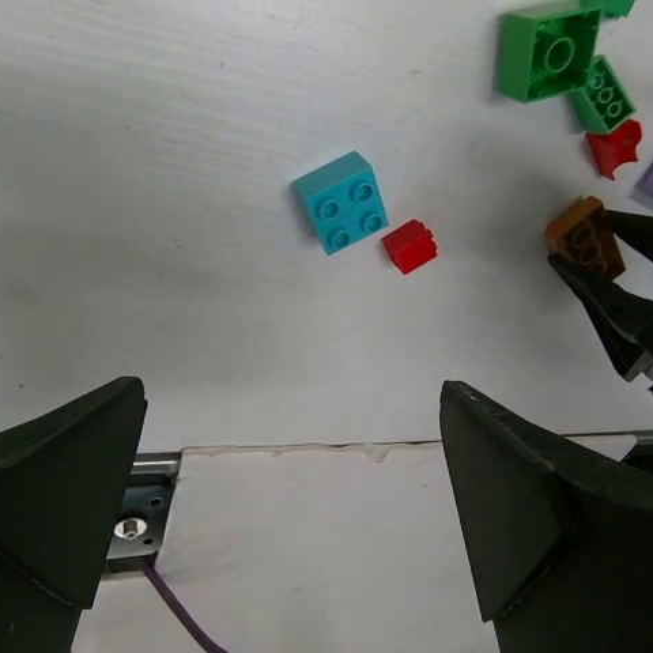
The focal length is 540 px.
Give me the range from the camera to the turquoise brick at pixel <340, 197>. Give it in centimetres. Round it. 23 centimetres
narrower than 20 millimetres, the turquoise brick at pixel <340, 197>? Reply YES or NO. NO
